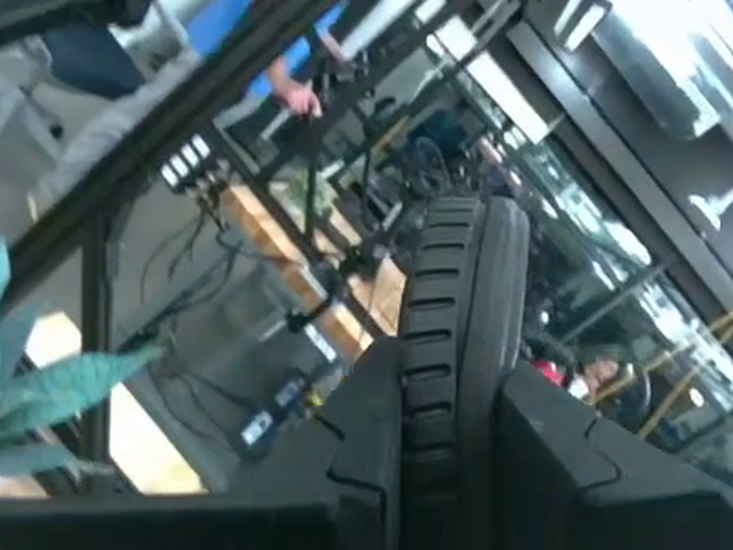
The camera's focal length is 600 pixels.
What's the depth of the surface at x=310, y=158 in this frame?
184.0 centimeters
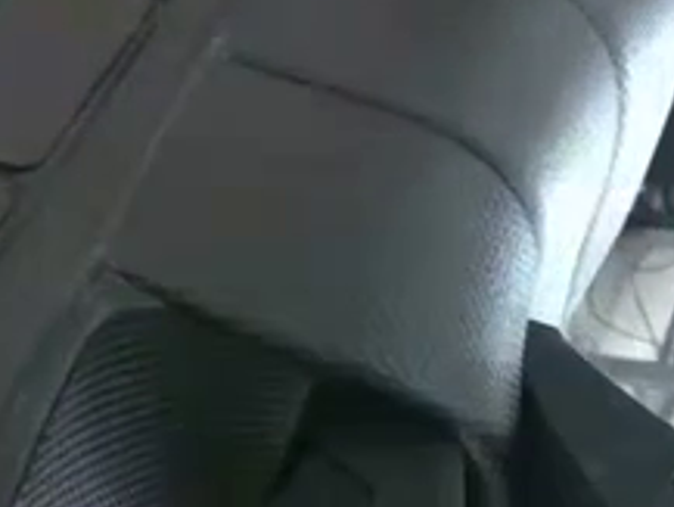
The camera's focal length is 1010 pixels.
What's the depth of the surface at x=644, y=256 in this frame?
357.8 centimeters
